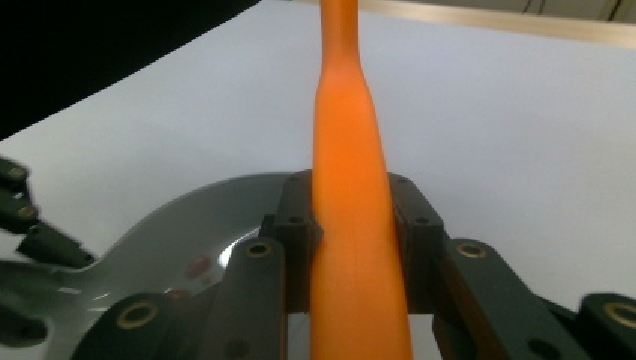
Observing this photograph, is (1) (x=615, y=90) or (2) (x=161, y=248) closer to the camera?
(2) (x=161, y=248)

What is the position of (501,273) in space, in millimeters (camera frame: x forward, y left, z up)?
(62, -35, -18)

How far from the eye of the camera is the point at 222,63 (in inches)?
15.15

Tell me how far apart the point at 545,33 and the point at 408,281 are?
404 mm

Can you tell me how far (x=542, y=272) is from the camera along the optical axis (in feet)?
0.541

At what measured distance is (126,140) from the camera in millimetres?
304

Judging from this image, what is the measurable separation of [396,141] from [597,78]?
178 millimetres

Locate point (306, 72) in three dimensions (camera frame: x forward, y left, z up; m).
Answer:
(0.341, 0.011, 0.111)

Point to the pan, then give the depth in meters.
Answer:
(188,218), 0.186 meters

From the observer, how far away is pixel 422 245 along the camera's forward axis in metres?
0.078

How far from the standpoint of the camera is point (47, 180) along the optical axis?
27.9cm

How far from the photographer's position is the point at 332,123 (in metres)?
0.120

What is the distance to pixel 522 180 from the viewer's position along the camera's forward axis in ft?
0.675

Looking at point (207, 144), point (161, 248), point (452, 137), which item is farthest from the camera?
point (207, 144)

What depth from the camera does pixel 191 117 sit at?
0.314 meters

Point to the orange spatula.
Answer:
[350, 150]

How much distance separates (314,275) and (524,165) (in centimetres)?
19.4

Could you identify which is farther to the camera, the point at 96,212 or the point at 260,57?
the point at 260,57

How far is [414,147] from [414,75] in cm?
10.2
